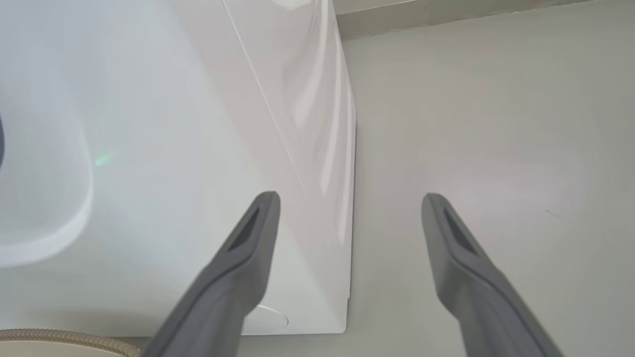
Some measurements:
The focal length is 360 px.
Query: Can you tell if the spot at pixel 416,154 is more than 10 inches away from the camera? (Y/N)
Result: Y
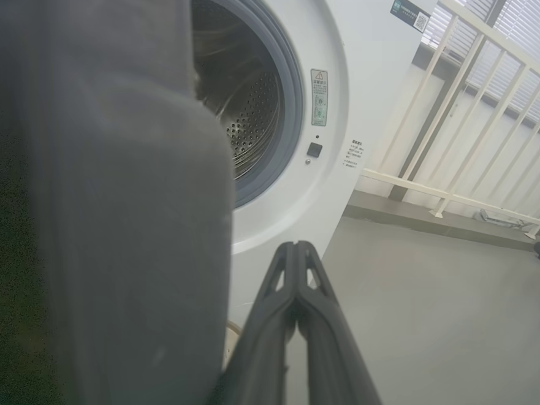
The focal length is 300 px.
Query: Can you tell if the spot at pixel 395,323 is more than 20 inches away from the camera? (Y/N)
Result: Y
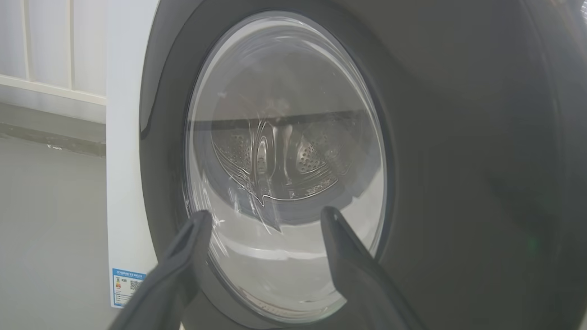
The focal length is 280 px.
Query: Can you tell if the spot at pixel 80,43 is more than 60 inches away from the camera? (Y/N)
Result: N
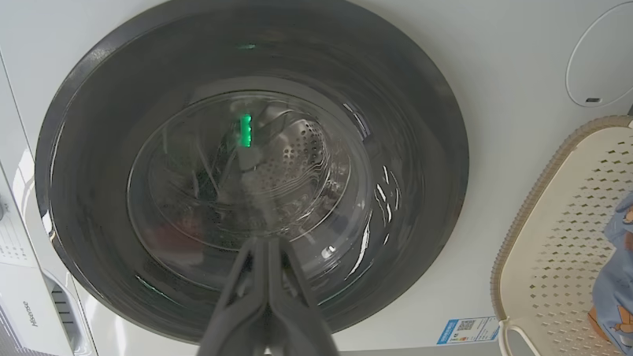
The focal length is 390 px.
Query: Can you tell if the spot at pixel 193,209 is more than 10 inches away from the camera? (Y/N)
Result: Y
